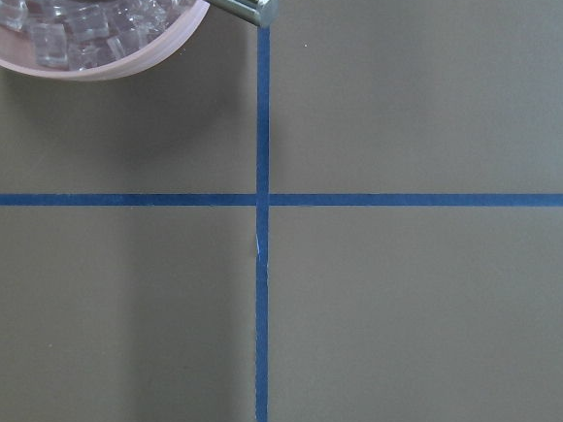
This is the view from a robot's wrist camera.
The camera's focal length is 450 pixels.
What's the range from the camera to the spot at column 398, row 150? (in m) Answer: 0.365 m
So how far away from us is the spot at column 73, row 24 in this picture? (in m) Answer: 0.321 m
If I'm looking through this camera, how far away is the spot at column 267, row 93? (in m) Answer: 0.367 m
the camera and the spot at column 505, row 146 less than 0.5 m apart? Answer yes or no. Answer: yes
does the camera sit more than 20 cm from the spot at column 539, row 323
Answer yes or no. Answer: yes
